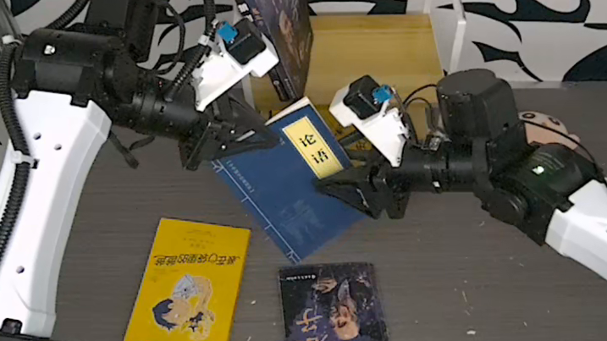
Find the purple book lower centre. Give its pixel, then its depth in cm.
(337, 331), 91.3 cm
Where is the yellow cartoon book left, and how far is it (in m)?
(188, 297), 0.946 m
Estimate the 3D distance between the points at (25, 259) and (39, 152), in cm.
8.2
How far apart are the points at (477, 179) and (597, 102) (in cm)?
76.8
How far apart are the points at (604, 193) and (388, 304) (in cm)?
46.7
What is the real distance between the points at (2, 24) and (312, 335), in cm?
76.8
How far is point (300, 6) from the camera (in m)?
0.95
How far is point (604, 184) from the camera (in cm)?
54.8
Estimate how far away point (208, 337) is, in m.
0.91
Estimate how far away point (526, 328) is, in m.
0.93
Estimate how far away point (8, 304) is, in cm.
44.4
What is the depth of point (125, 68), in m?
0.54
